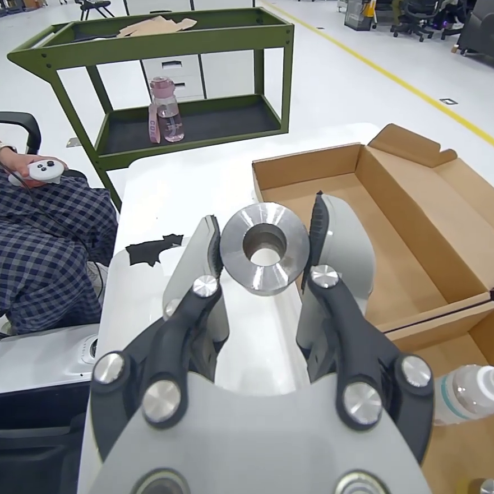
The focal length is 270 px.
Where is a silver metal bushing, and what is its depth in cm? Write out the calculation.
Pixel: (267, 225)
Edge pixels: (233, 215), (296, 278)
Size in the image = √((296 - 233)² + (278 - 215)²) = 89 px
Real size ≈ 3.8 cm
Depth = focal length × real size / size in the image = 270 × 3.8 / 89 = 11.5 cm
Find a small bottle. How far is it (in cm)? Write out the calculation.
Pixel: (474, 391)
Edge pixels: (472, 364), (481, 417)
Size in the image = √((481 - 472)² + (417 - 364)²) = 54 px
Real size ≈ 4.0 cm
Depth = focal length × real size / size in the image = 270 × 4.0 / 54 = 20.0 cm
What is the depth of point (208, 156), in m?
0.60
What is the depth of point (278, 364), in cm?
31.3
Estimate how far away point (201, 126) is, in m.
1.06
